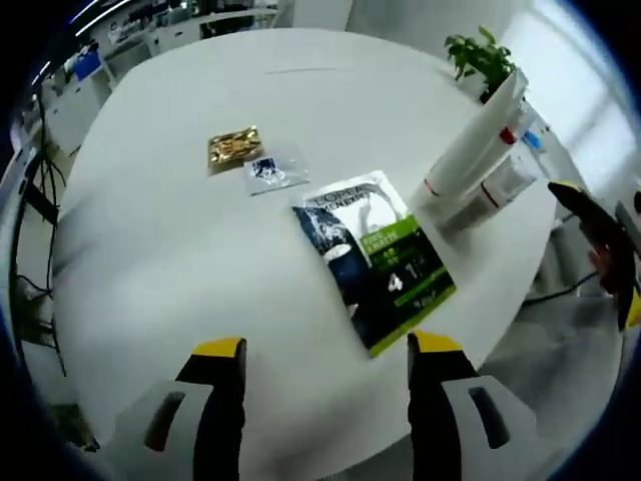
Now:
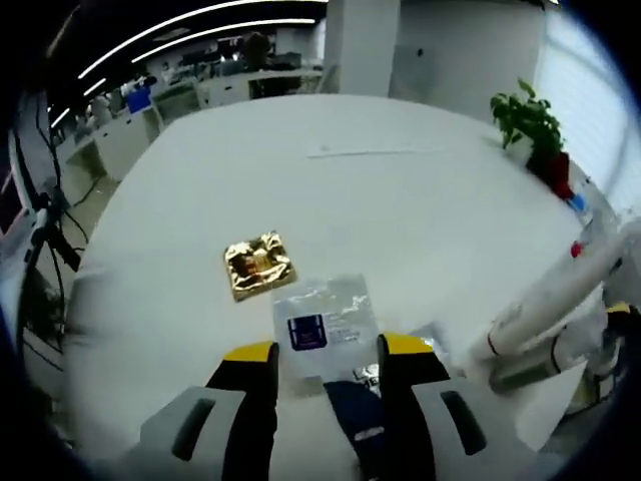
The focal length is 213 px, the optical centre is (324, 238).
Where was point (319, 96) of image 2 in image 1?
[274, 30]
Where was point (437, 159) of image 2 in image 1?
[383, 76]
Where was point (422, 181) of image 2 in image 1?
[366, 89]
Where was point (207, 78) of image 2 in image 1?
[156, 29]
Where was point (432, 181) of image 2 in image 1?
[375, 90]
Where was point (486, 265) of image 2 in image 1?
[423, 147]
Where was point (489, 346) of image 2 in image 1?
[427, 188]
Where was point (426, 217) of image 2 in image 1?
[368, 110]
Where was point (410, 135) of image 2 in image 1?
[359, 59]
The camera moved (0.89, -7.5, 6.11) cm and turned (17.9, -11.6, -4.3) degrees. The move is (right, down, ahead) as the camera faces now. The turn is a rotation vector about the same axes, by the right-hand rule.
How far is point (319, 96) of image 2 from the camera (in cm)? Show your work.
In image 1: (274, 30)
Lens distortion: too large to triangulate
Depth by eye ≈ 74.5 cm
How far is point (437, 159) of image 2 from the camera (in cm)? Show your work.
In image 1: (383, 76)
Lens distortion: too large to triangulate
Depth by eye ≈ 40.1 cm
